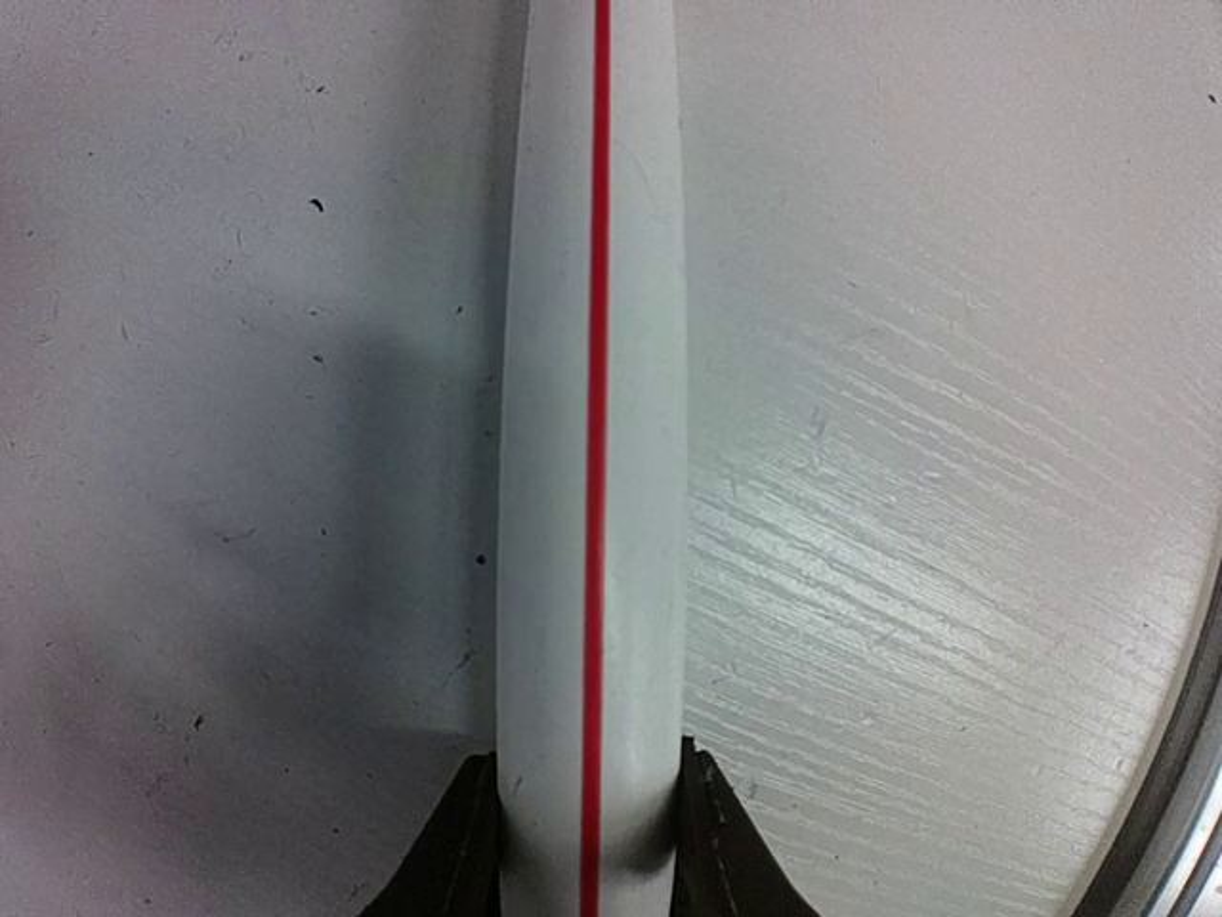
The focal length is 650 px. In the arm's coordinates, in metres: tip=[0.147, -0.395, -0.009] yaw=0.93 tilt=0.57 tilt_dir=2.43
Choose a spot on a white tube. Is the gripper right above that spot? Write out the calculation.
White tube: at (545, 698)
Spot straight below the gripper: (596, 773)
Offset right in the image ≈ -0.007 m
Offset up in the image ≈ 0.018 m
Image right, in the arm's axes = (cos(yaw), sin(yaw)) = (cos(0.93), sin(0.93)) = (0.598, 0.802)
Image up, in the arm's axes = (-sin(yaw), cos(yaw)) = (-0.802, 0.598)
Move = offset right * image right + offset up * image up = -0.007 * (0.598, 0.802) + 0.018 * (-0.802, 0.598) = (-0.019, 0.005) m
Target = tip + move = (0.147, -0.395) + (-0.019, 0.005) = (0.128, -0.390) m
Distance to move = sqrt((-0.019)^2 + 0.005^2) = 0.01965 m
Lined up (within 0.02 m)? 0.01965 < 0.02, so yes
